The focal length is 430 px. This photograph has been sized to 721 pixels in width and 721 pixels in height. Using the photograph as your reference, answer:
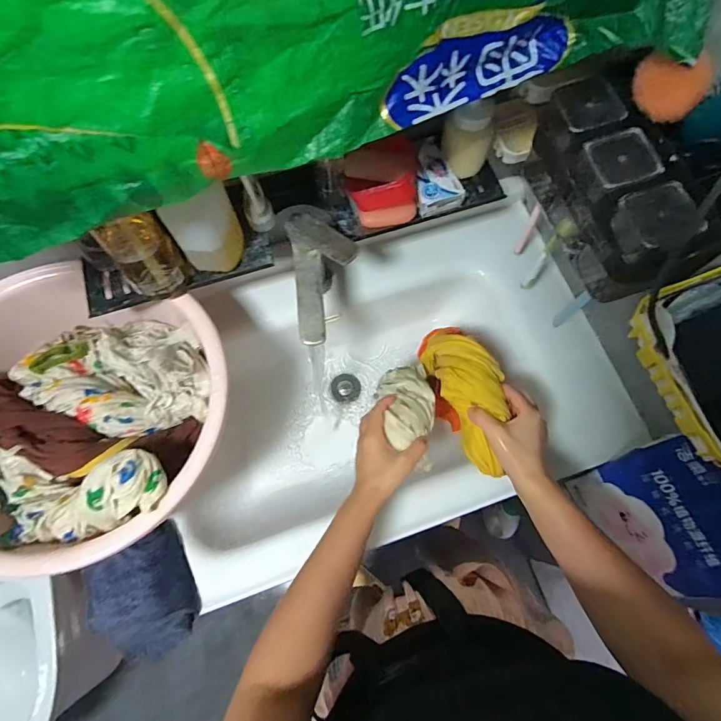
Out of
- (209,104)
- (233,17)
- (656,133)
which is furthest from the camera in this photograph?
(656,133)

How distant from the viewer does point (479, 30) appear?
0.34 metres

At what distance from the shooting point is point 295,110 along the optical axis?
13.06 inches

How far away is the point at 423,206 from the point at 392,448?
0.32 metres

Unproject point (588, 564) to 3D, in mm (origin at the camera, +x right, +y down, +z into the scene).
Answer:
(234, 209, 439)

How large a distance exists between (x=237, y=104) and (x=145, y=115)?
63 mm

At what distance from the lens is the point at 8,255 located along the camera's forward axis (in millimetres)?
361

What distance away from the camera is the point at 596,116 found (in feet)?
1.43

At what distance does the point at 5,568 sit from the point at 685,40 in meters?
0.79

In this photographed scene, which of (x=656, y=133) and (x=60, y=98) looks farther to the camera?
(x=656, y=133)

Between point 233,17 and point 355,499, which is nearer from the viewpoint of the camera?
point 233,17

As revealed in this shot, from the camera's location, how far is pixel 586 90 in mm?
445

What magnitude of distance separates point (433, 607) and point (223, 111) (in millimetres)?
518

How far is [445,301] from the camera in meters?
0.78

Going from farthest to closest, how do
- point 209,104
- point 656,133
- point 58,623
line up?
point 58,623, point 656,133, point 209,104

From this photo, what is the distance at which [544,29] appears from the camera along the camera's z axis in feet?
1.16

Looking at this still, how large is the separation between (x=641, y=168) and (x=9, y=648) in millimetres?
1559

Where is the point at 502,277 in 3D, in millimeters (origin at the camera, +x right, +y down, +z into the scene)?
(240, -141, 728)

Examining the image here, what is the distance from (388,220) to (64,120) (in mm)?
389

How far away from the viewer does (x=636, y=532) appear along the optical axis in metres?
0.59

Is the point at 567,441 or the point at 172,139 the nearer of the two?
the point at 172,139

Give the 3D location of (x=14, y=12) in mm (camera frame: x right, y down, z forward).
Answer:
(-184, -185, 228)

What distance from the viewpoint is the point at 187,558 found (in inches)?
23.48
